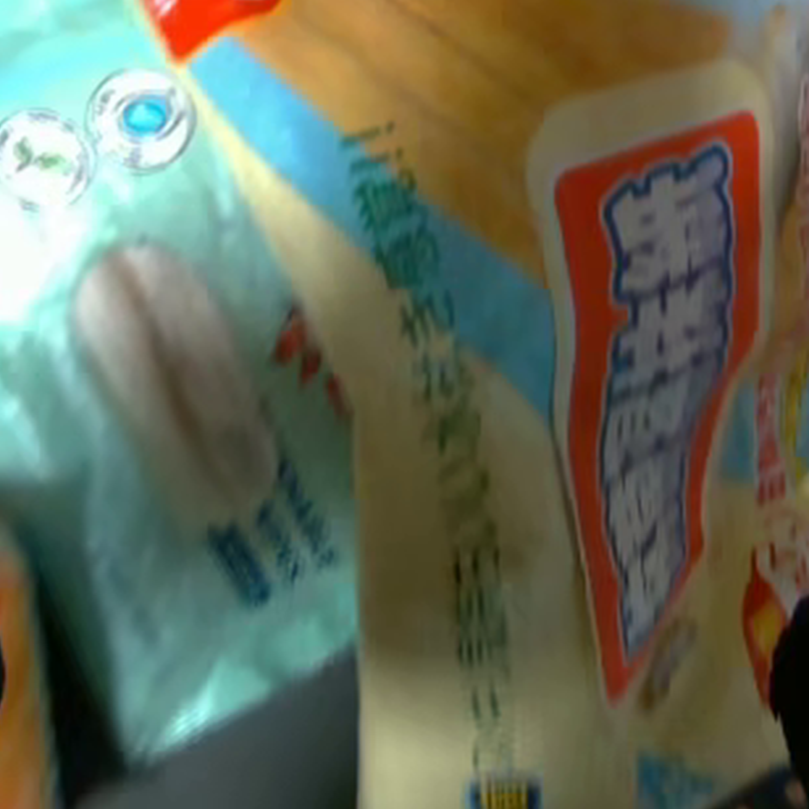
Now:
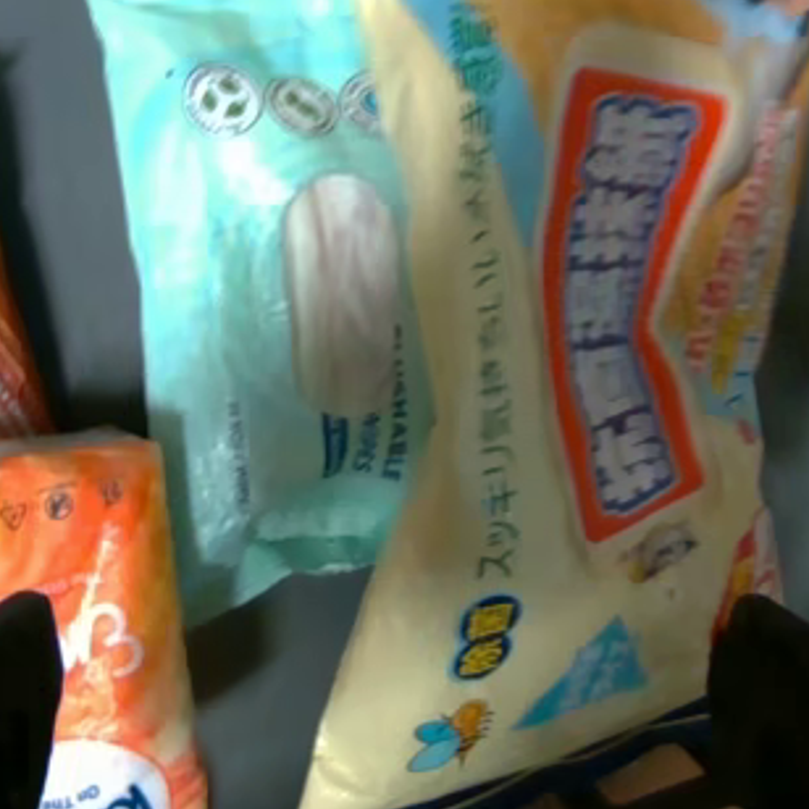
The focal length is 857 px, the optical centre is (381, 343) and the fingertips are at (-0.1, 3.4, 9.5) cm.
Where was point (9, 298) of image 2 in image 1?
out of view
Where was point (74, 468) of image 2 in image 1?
out of view
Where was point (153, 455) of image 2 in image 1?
[15, 571]
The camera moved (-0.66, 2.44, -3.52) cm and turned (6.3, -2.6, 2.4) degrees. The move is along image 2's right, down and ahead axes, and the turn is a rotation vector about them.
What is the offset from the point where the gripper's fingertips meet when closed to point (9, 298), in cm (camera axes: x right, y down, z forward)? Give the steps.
In image 1: out of view, so can't triangulate
Estimated depth ≈ 15.9 cm
Right of the camera = (x − centre x) × depth / focal length = (9 − 381) × 15.9 / 857 = -6.9 cm
Down from the camera = (y − centre y) × depth / focal length = (298 − 343) × 15.9 / 857 = -0.8 cm
Offset = (right, down, depth) − fingertips = (-6.9, -0.8, 15.9) − (-0.1, 3.4, 9.5) = (-6.8, -4.2, 6.4) cm
Between the fingers? no
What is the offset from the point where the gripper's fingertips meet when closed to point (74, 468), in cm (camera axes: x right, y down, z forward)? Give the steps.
In image 1: out of view, so can't triangulate
Estimated depth ≈ 14.3 cm
Right of the camera = (x − centre x) × depth / focal length = (74 − 381) × 14.3 / 857 = -5.1 cm
Down from the camera = (y − centre y) × depth / focal length = (468 − 343) × 14.3 / 857 = 2.1 cm
Offset = (right, down, depth) − fingertips = (-5.1, 2.1, 14.3) − (-0.1, 3.4, 9.5) = (-5.0, -1.3, 4.8) cm
Between the fingers? no
